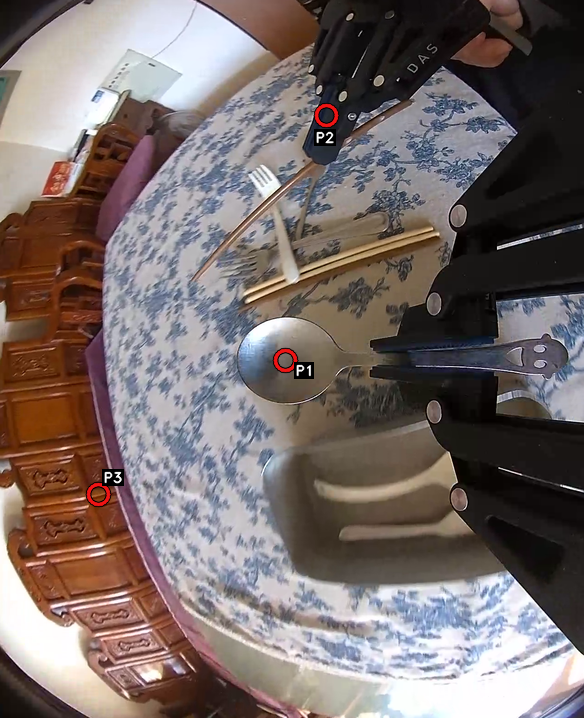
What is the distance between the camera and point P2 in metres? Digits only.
0.114
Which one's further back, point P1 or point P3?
point P3
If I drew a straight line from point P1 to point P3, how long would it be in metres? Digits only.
1.251
